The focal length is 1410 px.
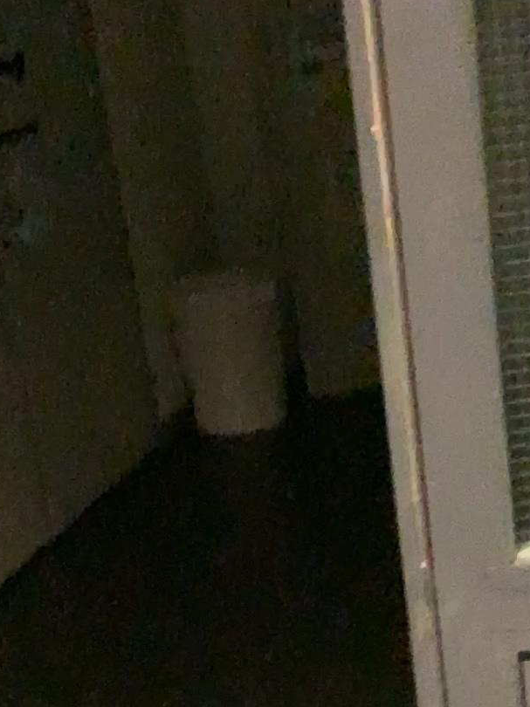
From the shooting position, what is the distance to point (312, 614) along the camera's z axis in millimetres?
3528

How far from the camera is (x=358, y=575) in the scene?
374 cm

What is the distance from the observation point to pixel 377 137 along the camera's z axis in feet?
3.48

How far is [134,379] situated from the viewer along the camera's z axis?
195 inches

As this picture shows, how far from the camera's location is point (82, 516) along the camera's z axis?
4.50 metres

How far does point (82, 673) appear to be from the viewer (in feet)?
11.1

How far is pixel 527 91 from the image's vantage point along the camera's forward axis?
3.51ft

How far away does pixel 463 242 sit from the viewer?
1079 mm
